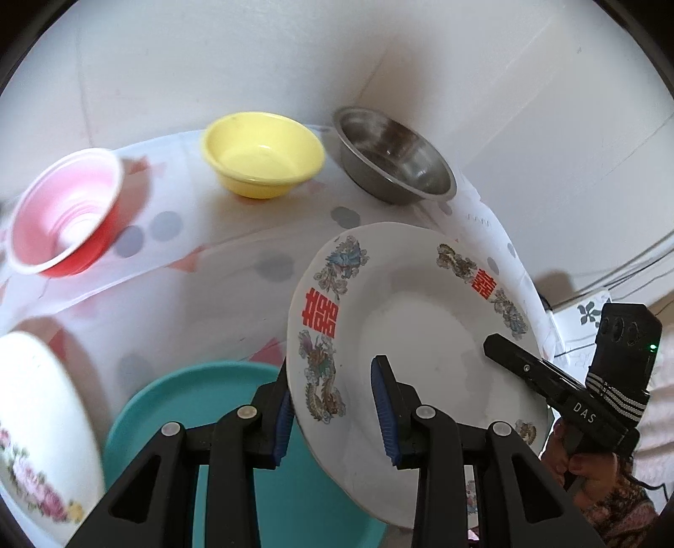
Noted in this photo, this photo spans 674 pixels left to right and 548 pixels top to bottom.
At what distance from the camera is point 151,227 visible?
171 millimetres

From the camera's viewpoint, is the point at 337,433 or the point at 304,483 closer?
the point at 337,433

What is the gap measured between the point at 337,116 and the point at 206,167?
168 millimetres

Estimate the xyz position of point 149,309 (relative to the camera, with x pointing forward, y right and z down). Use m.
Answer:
(0.151, -0.132, 0.011)

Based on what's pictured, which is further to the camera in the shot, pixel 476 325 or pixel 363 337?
pixel 476 325

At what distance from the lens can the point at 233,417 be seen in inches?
2.86

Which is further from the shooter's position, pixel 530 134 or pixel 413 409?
pixel 530 134

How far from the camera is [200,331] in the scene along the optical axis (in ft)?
0.535

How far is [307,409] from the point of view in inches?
3.89

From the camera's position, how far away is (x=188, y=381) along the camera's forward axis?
13.8cm

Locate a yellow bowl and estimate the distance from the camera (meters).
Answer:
(261, 152), 0.254 meters

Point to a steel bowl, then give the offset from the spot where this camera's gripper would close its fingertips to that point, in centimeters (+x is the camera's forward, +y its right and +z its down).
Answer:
[396,156], offset (22.6, 9.8, -24.9)

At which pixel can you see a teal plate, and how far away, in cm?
(202, 401), 14.0 cm

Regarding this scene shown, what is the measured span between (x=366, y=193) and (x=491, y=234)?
0.932 ft

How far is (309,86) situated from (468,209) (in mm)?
334

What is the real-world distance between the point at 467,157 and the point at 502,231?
475 mm

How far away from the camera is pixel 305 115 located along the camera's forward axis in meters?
0.330

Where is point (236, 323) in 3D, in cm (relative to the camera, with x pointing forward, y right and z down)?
(17.6, -7.0, 2.1)

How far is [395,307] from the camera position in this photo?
18.1cm

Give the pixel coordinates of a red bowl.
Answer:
(63, 215)

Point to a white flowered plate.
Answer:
[38, 422]

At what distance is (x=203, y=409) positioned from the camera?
0.139m
